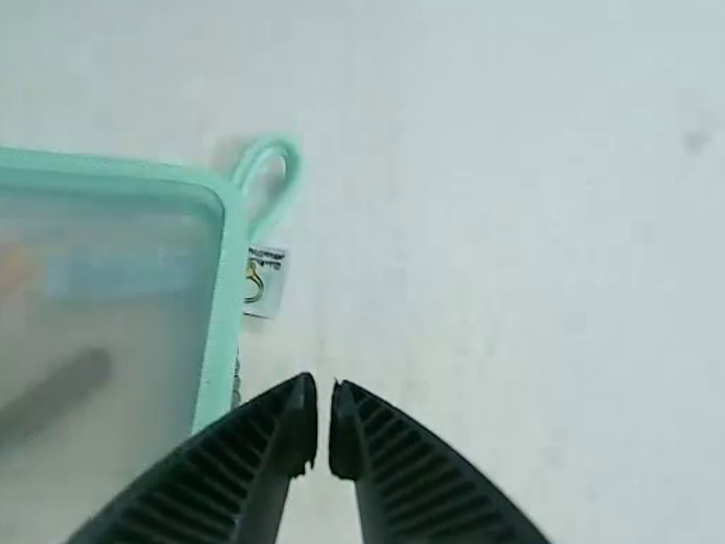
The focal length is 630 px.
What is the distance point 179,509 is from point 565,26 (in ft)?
1.101

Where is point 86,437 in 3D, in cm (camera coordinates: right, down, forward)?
(-10.4, 6.2, 23.6)

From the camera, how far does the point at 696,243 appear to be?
31.8cm

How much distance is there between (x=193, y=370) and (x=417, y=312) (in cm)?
9.8

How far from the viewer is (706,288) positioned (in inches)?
12.24

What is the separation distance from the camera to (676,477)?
10.87 inches

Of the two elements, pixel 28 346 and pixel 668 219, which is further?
pixel 668 219

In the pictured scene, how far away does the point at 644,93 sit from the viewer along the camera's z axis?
1.126ft

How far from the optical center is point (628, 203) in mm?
319

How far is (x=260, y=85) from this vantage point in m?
0.300

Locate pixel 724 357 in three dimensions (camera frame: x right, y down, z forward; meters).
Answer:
(0.170, 0.040, 0.301)

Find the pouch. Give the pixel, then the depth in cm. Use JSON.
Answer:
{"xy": [59, 305], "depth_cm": 24.9}

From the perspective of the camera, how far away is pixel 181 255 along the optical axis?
0.264 m

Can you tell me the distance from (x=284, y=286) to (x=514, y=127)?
144 mm

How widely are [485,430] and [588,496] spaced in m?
0.050

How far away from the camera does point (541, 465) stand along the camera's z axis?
0.266m

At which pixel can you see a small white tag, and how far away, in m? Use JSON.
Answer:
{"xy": [262, 279], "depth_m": 0.269}
